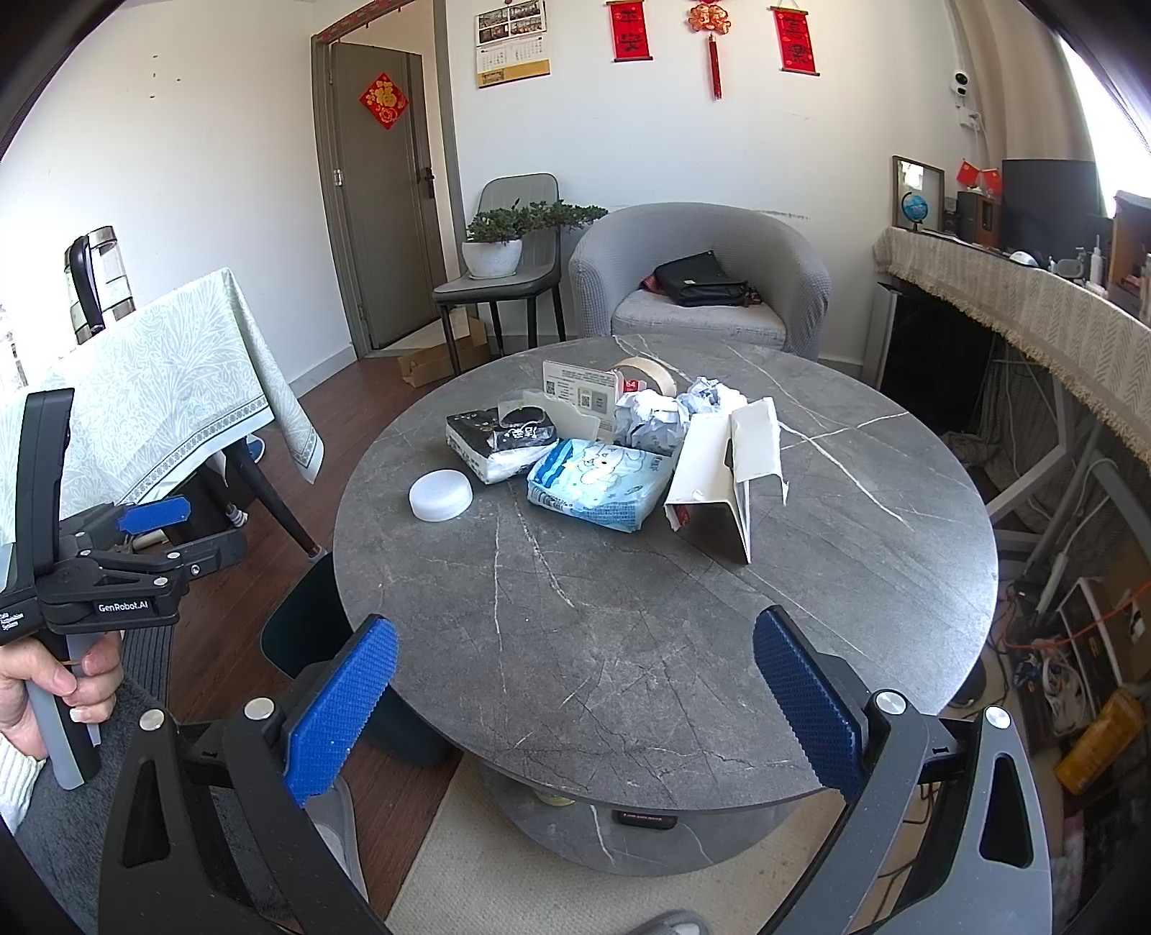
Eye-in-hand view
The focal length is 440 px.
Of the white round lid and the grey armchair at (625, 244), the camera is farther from the grey armchair.
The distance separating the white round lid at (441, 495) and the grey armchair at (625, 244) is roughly 1.286m.
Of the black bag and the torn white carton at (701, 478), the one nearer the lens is the torn white carton.
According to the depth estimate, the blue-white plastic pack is 0.252m from the camera.
